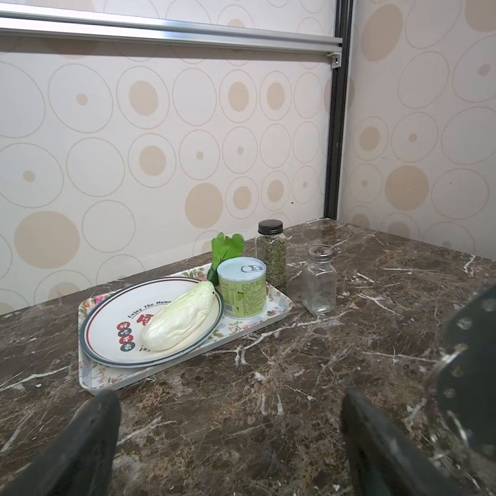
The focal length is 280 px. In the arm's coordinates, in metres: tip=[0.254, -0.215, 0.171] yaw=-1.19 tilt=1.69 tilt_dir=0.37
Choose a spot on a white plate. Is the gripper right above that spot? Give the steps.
White plate: pixel (111, 331)
Going straight down, the gripper lands: below the image
Offset right in the image ~ -0.167 m
Offset up in the image ~ 0.264 m
Image right, in the arm's axes = (cos(yaw), sin(yaw)) = (cos(-1.19), sin(-1.19)) = (0.372, -0.928)
Image up, in the arm's axes = (-sin(yaw), cos(yaw)) = (0.928, 0.372)
Move = offset right * image right + offset up * image up = -0.167 * (0.372, -0.928) + 0.264 * (0.928, 0.372) = (0.183, 0.253) m
New position = tip + move = (0.254, -0.215) + (0.183, 0.253) = (0.437, 0.038) m
Distance to move = sqrt(0.183**2 + 0.253**2) = 0.312 m
Lined up (within 0.02 m)? 0.312 >= 0.02, so no
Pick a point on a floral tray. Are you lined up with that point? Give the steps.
Floral tray: pixel (100, 376)
Going straight down, the gripper lands: below the image
Offset right in the image ~ -0.150 m
Offset up in the image ~ 0.184 m
Image right, in the arm's axes = (cos(yaw), sin(yaw)) = (cos(-1.19), sin(-1.19)) = (0.372, -0.928)
Image up, in the arm's axes = (-sin(yaw), cos(yaw)) = (0.928, 0.372)
Move = offset right * image right + offset up * image up = -0.150 * (0.372, -0.928) + 0.184 * (0.928, 0.372) = (0.115, 0.208) m
New position = tip + move = (0.254, -0.215) + (0.115, 0.208) = (0.369, -0.007) m
Distance to move = sqrt(0.115**2 + 0.208**2) = 0.238 m
Lined up (within 0.02 m)? 0.238 >= 0.02, so no
